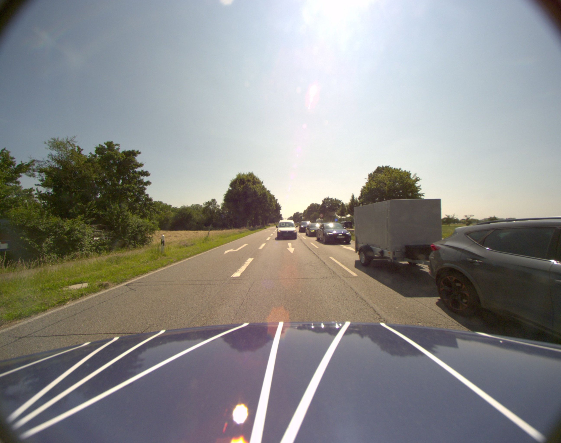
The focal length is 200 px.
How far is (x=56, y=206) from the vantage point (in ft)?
59.9

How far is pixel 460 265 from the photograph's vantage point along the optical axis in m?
3.05

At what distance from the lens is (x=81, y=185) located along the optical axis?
19221mm

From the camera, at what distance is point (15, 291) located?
17.8 ft

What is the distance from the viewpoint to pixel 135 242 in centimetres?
1857

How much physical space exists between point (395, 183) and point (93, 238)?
36.9 metres

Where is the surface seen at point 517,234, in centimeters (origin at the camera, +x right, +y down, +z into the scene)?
(322, 15, 270)

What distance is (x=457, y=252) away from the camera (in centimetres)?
325

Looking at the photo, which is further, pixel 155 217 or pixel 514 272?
pixel 155 217

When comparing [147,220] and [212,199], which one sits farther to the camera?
[212,199]

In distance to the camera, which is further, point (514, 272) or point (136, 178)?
point (136, 178)

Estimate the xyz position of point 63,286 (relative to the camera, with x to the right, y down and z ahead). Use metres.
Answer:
(-6.47, 1.86, 5.85)

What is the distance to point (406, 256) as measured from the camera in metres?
5.18

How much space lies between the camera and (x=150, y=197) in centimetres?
2191

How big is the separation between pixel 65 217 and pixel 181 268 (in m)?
20.7

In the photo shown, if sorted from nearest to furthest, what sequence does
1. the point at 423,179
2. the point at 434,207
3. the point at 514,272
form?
the point at 514,272 < the point at 434,207 < the point at 423,179

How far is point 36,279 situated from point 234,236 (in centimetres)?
1702

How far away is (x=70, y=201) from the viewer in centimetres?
1604

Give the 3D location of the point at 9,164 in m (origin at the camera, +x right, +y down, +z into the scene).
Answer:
(-31.02, -6.71, 22.47)

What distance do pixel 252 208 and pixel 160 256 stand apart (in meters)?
35.2

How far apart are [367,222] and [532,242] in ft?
14.0

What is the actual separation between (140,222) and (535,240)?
23.1m

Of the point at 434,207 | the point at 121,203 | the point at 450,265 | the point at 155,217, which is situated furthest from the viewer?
the point at 155,217
